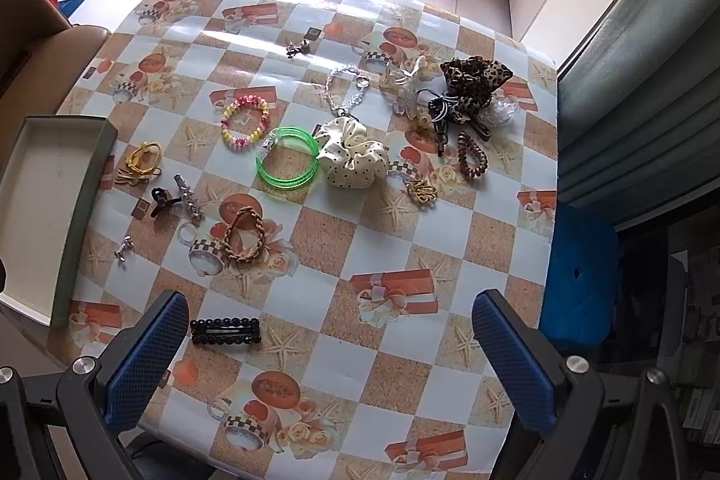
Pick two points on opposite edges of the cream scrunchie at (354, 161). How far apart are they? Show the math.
Actual size ≈ 7.0 cm
Edge pixels: (322, 167), (375, 141)
Apparent size = √((375 − 322)² + (167 − 141)²) = 59 px
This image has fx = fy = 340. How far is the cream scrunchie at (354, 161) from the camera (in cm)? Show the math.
Depth = focal length × actual size / apparent size = 340 × 7.0 / 59 = 40.3 cm
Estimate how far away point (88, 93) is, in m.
0.433
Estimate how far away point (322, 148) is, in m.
0.378
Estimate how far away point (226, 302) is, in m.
0.346
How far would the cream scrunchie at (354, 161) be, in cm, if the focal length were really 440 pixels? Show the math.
Depth = focal length × actual size / apparent size = 440 × 7.0 / 59 = 52.2 cm
